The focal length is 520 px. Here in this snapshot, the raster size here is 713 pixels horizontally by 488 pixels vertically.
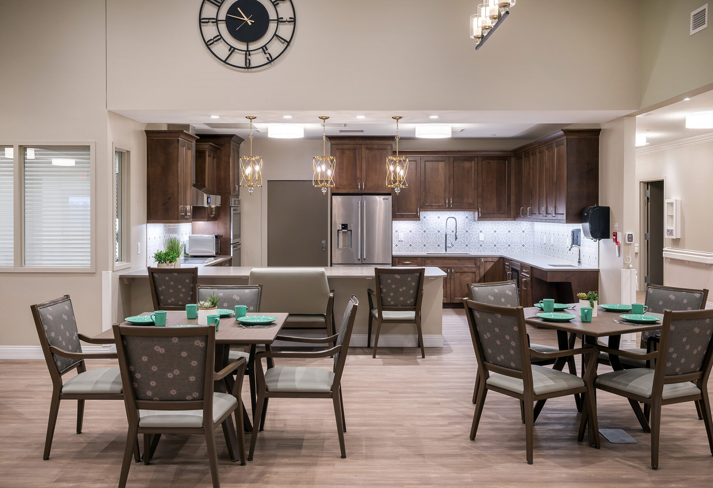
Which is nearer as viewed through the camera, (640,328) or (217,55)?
(640,328)

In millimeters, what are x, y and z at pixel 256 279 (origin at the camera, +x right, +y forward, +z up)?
(-981, 5094, -348)

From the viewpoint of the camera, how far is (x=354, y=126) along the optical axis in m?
7.11

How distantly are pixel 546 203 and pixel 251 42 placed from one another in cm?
418

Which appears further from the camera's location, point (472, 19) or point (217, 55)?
point (217, 55)

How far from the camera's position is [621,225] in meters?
5.42

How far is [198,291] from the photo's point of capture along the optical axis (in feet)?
13.0

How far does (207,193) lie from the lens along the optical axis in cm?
702

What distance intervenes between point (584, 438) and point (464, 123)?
4.13m

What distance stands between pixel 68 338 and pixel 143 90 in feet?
9.04

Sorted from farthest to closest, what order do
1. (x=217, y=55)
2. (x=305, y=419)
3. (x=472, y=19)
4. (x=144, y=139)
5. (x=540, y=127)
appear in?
(x=540, y=127) → (x=144, y=139) → (x=217, y=55) → (x=305, y=419) → (x=472, y=19)

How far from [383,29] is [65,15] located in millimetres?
3065

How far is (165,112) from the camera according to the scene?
5129 millimetres

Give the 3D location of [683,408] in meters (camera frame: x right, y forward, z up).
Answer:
(2.42, 3.83, -1.22)

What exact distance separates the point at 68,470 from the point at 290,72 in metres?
3.75

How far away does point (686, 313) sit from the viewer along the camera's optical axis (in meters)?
2.77

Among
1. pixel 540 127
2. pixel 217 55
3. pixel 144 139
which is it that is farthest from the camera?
pixel 540 127

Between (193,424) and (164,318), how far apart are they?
81 centimetres

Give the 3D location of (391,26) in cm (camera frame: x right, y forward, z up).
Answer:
(34, 500, 210)

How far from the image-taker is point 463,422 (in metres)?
3.53

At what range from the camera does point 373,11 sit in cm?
499

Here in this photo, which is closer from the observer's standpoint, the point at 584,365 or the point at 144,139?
the point at 584,365

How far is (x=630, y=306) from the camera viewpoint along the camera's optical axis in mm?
3730
